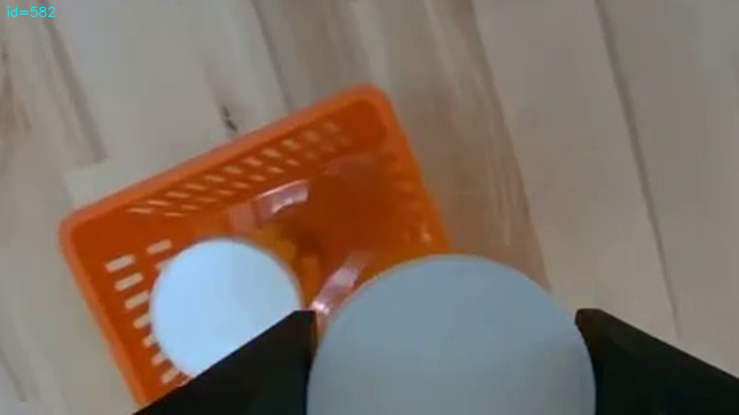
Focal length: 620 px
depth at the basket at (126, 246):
20.1 centimetres
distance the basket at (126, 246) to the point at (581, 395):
15.6 centimetres
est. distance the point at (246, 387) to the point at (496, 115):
18.1 centimetres
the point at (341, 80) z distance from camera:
23.9 centimetres
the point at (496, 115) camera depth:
23.5 centimetres
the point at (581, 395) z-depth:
9.2 centimetres
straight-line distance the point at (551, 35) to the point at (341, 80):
8.1 centimetres
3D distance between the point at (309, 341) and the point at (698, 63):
20.1 centimetres
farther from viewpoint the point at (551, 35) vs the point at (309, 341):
the point at (551, 35)
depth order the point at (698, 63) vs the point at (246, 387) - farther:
the point at (698, 63)
